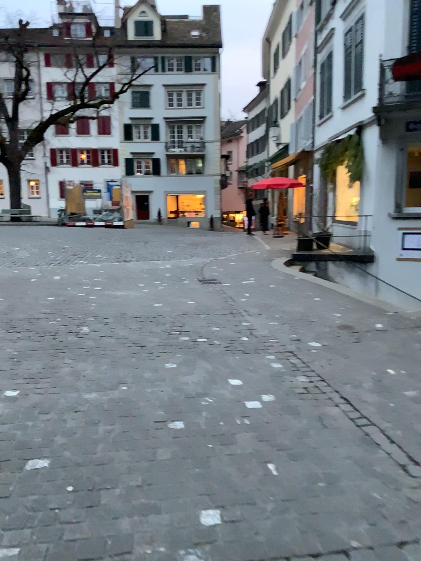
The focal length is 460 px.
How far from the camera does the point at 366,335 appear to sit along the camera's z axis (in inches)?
181

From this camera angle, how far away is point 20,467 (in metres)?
2.25

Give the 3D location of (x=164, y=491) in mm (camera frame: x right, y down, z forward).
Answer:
(-202, 970, 2080)

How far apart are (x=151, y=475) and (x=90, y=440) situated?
0.49 metres

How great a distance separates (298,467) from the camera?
2303mm

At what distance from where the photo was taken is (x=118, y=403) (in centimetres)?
300

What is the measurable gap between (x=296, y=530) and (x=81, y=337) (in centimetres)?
307

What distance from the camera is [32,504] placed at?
1.97m

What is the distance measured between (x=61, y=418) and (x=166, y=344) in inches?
65.1

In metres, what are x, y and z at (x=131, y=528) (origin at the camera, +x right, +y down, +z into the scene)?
(-0.31, 1.01, 1.84)

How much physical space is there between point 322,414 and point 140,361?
5.22 ft

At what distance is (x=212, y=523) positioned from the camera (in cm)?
187

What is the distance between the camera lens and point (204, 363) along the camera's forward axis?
3822 millimetres

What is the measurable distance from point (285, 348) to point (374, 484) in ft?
6.82

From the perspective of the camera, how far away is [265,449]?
8.10ft

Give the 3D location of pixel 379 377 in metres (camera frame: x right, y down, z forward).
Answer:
(1.28, 0.78, 3.51)

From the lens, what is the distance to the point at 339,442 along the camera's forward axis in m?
2.56
